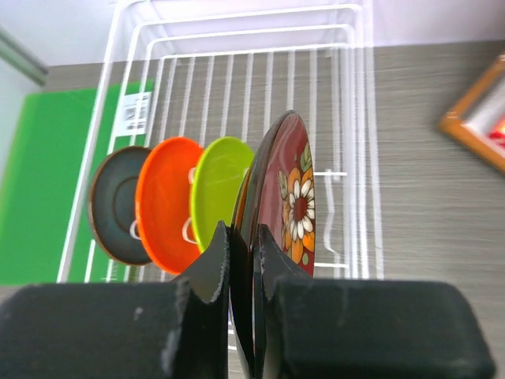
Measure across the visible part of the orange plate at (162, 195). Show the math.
Physical span ≈ 13.3 cm
Edge pixels: (165, 270), (170, 138)
Span in pixels = sqrt((170 - 165)^2 + (270 - 138)^2) = 132 px
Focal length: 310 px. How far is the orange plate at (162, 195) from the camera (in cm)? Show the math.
Distance from the camera = focal length * physical span / span in pixels = 310 * 13.3 / 132 = 31.2 cm
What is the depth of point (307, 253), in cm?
24.0
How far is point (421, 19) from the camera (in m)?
0.389
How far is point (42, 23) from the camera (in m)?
0.447
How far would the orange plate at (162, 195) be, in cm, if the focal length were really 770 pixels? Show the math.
Distance from the camera = focal length * physical span / span in pixels = 770 * 13.3 / 132 = 77.6 cm
